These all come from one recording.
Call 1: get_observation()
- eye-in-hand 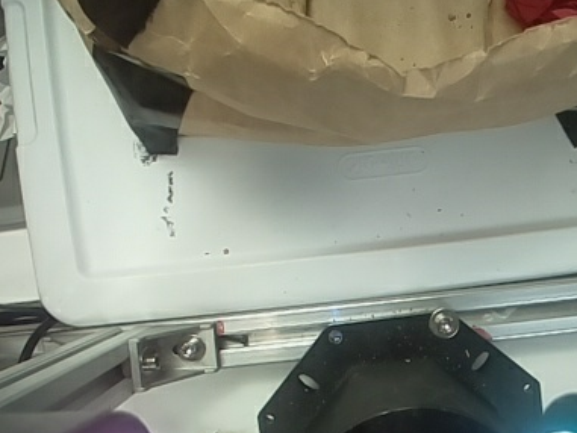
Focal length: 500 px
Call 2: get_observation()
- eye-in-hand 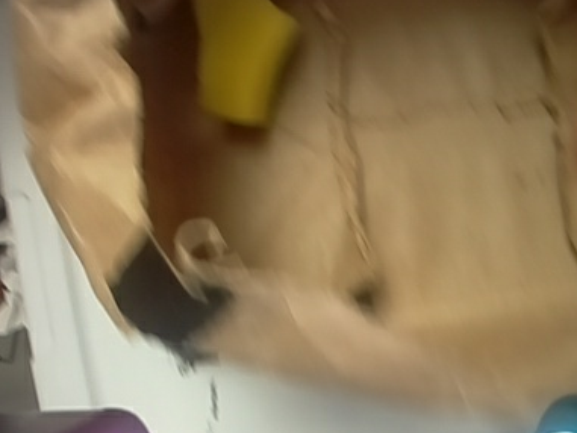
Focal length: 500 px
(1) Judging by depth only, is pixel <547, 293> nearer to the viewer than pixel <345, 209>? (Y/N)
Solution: Y
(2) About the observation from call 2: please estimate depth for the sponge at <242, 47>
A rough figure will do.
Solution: approx. 25cm
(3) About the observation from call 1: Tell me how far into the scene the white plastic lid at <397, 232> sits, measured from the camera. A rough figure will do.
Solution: approx. 28cm
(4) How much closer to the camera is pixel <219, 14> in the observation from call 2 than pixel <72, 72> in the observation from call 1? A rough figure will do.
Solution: 6cm
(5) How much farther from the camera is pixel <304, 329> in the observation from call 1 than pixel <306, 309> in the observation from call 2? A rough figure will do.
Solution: 17cm
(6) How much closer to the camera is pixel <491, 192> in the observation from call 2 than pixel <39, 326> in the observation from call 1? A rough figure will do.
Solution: 7cm
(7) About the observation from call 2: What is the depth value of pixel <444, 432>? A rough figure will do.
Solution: approx. 22cm
